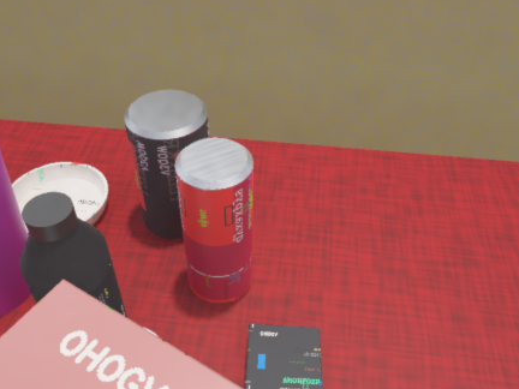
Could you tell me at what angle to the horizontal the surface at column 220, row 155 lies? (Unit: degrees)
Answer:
Approximately 0°.
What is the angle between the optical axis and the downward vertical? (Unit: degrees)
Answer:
Approximately 46°.
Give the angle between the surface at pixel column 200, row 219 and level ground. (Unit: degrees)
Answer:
Approximately 90°.
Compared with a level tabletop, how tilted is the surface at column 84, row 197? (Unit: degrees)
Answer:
Approximately 0°.
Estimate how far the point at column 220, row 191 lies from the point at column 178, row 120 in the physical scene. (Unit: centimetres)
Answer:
Approximately 9 cm.
